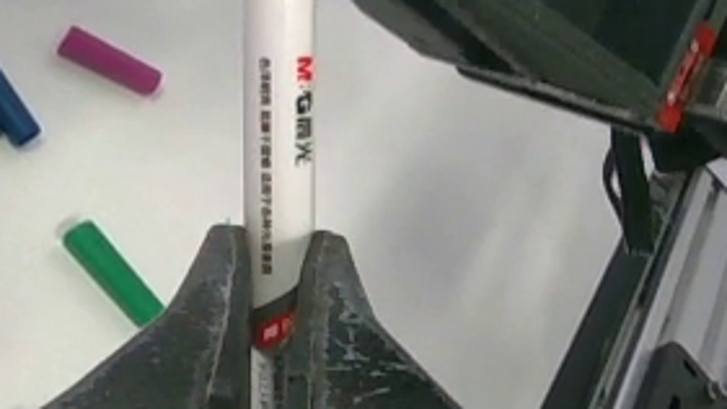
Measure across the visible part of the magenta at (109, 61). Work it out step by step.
Real size ≈ 4.1 cm
Edges: (64, 39), (159, 86)
Size in the image = √((159 − 64)² + (86 − 39)²) = 106 px
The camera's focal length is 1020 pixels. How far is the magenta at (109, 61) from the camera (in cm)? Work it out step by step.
Distance = focal length × real size / size in the image = 1020 × 4.1 / 106 = 39.5 cm
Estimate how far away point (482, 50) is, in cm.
18.4
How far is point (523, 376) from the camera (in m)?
0.47
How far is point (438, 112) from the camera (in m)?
0.53
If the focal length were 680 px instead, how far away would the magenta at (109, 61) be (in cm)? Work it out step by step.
Distance = focal length × real size / size in the image = 680 × 4.1 / 106 = 26.3 cm
